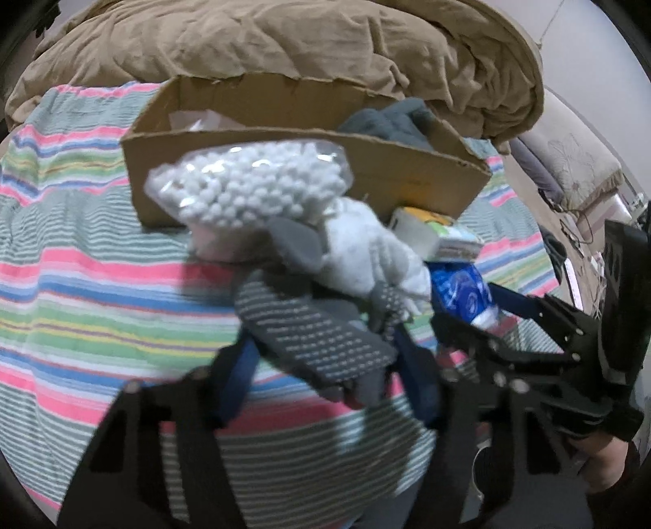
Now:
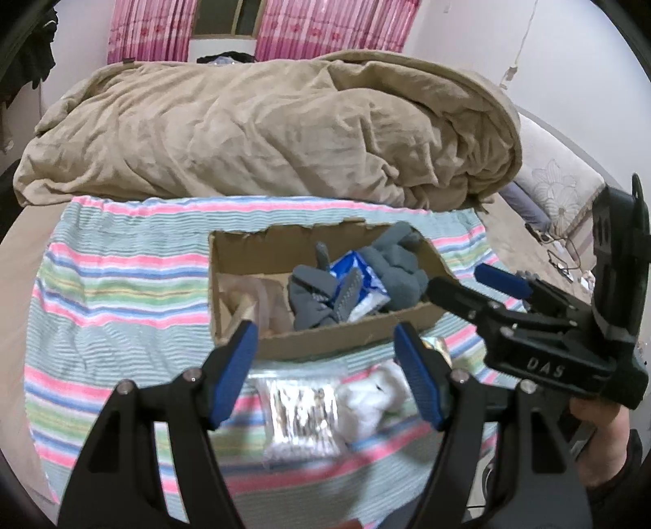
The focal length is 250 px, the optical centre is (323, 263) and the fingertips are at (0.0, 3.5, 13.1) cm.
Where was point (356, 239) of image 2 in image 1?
[354, 106]
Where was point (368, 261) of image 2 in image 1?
[368, 121]
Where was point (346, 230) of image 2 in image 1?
[342, 95]
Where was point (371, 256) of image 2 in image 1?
[372, 116]
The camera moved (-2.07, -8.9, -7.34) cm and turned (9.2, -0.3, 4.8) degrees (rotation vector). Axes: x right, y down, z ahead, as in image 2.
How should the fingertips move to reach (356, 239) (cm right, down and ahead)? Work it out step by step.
Same point in image 1: (354, 106)
Lens distortion: too large to triangulate
Estimated depth ≈ 30.0 cm
Right of the camera = (x - centre x) · depth / focal length = (356 - 323) · 30.0 / 250 = 4.0 cm
Down from the camera = (y - centre y) · depth / focal length = (239 - 263) · 30.0 / 250 = -2.9 cm
Offset = (right, down, depth) - fingertips = (4.0, -2.9, 30.0) - (0.0, 3.5, 13.1) = (4.0, -6.4, 16.9) cm
Between the fingers? no
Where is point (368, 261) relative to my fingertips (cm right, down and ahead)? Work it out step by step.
Same point in image 1: (368, 121)
Lens distortion: too large to triangulate
Estimated depth ≈ 28.2 cm
Right of the camera = (x - centre x) · depth / focal length = (368 - 323) · 28.2 / 250 = 5.1 cm
Down from the camera = (y - centre y) · depth / focal length = (261 - 263) · 28.2 / 250 = -0.2 cm
Offset = (right, down, depth) - fingertips = (5.1, -0.2, 28.2) - (0.0, 3.5, 13.1) = (5.1, -3.7, 15.1) cm
Between the fingers? no
